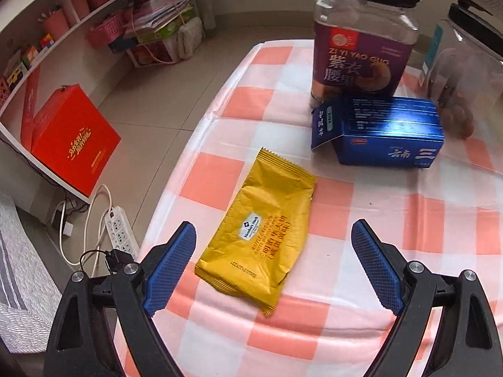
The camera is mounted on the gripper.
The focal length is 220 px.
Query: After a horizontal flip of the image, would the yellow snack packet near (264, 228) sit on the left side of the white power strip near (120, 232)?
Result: yes
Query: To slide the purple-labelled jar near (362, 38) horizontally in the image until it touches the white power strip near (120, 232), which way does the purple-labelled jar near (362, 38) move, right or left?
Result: left
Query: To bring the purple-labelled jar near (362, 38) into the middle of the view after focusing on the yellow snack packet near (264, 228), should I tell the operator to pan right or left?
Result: right
